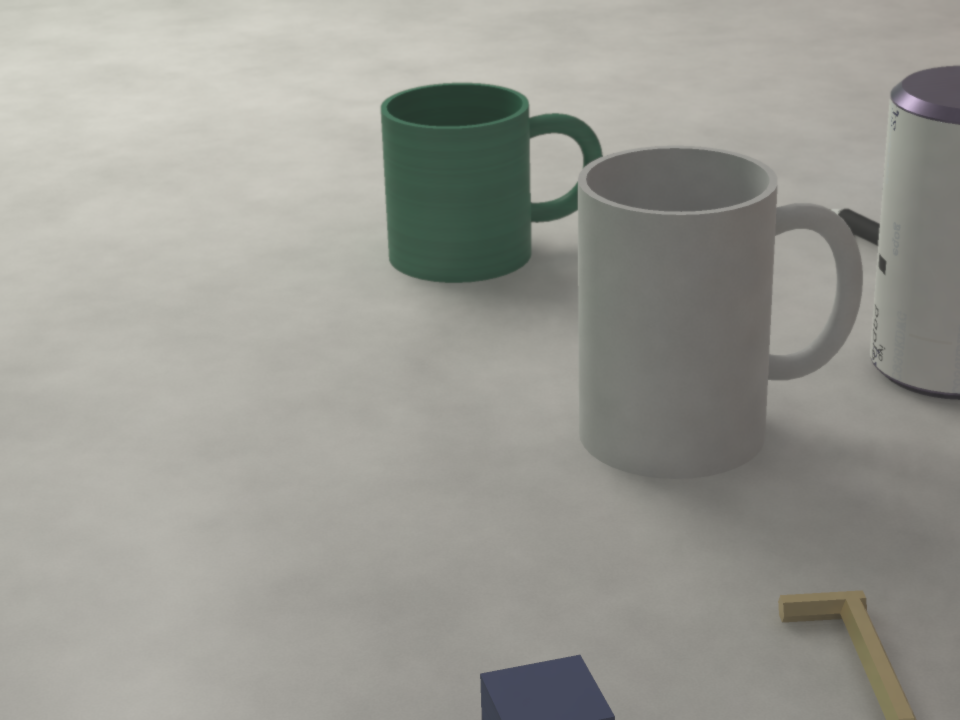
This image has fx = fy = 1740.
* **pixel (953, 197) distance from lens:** 665 mm
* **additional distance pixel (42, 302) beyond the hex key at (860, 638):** 271 mm
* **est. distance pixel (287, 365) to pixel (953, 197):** 285 mm
